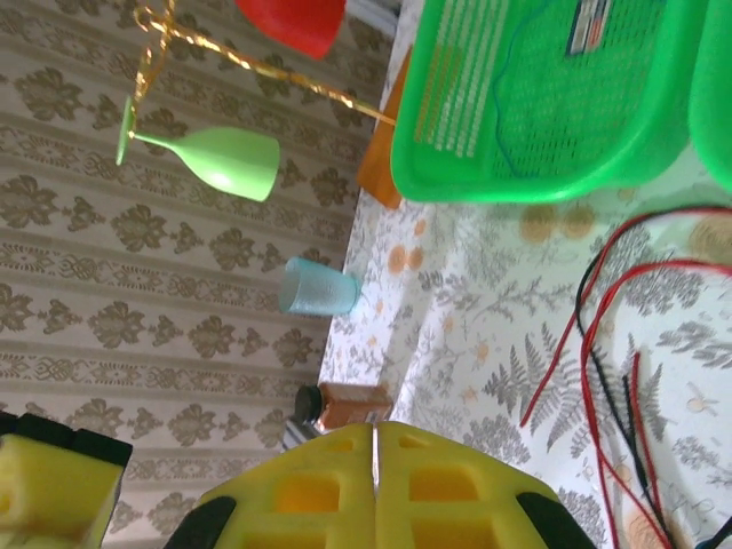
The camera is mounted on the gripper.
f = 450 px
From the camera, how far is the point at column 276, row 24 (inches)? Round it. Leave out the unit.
17
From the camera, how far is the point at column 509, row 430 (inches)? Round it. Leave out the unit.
15
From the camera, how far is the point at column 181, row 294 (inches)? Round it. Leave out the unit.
26
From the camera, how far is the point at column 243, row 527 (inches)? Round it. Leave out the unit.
2
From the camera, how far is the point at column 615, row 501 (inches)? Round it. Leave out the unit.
12
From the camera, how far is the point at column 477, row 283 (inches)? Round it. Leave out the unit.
18
